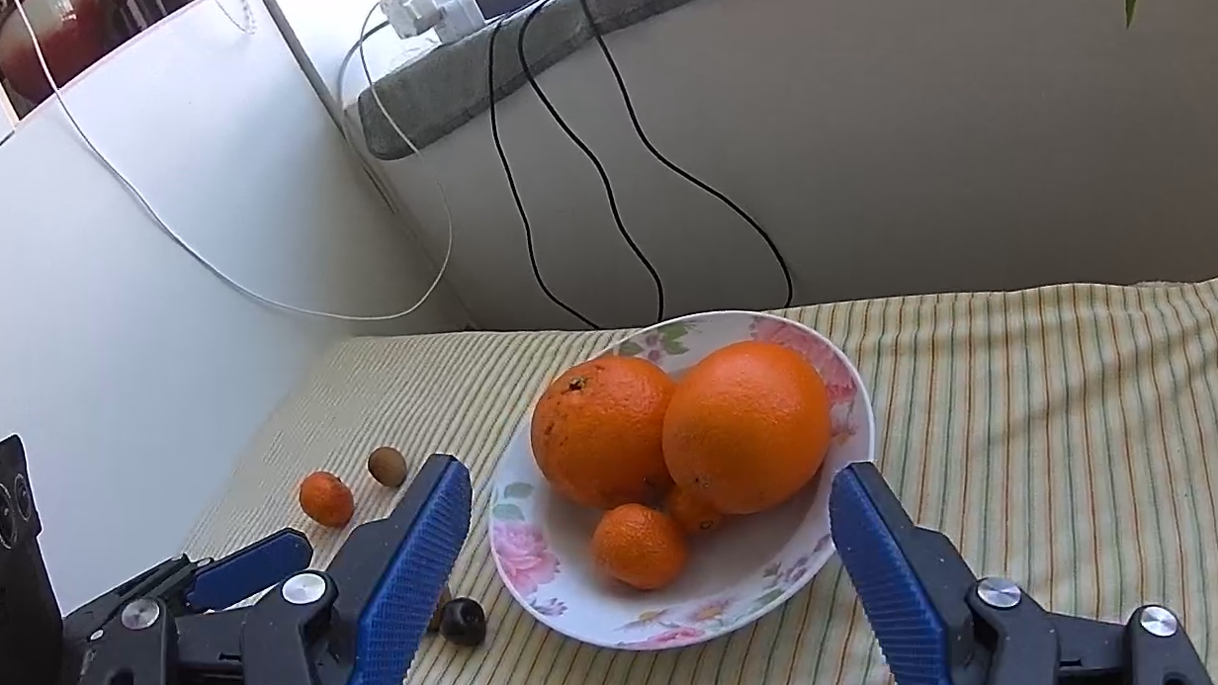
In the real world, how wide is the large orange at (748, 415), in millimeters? 62 millimeters
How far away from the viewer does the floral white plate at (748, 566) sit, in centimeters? 22 centimeters
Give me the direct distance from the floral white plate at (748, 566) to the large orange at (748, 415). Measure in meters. 0.06 meters
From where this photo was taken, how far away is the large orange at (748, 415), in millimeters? 207 millimeters
